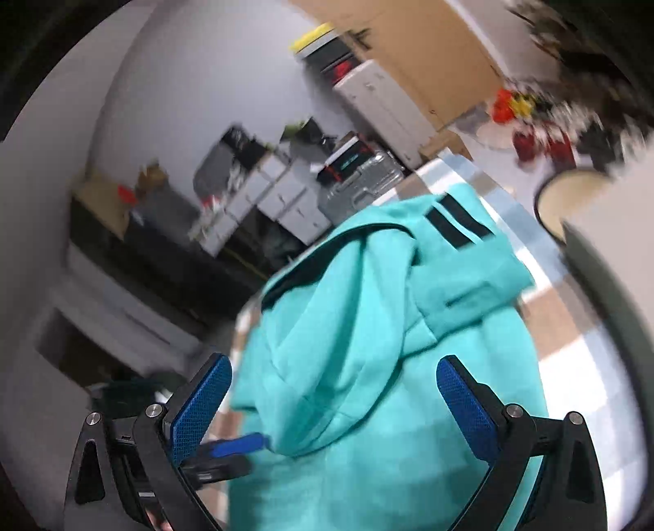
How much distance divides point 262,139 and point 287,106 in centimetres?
31.2

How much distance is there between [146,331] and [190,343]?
0.615m

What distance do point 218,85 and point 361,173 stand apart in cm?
132.9

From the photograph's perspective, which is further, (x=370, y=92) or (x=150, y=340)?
(x=150, y=340)

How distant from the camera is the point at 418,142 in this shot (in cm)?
122.1

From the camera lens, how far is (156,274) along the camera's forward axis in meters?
1.997

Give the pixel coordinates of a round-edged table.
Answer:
(572, 197)

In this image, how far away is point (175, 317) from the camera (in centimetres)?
244.6

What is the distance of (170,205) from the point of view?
174.6 cm

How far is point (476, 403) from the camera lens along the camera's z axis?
6.9 cm

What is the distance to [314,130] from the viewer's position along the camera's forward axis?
55.30 inches

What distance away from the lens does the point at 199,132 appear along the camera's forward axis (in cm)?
151.6

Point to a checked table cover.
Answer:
(572, 326)

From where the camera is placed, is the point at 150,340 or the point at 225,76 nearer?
the point at 225,76

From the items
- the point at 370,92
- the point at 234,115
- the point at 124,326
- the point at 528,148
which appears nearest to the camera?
the point at 528,148

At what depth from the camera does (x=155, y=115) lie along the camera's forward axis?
1.347 m

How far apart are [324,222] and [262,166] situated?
0.531 meters

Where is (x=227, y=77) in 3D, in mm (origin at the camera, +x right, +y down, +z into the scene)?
(-770, -1450, 1241)

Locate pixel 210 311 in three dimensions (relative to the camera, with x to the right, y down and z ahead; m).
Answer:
(-1.210, 0.308, 2.229)

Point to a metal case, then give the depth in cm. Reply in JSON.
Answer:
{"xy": [360, 179], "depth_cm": 117.2}
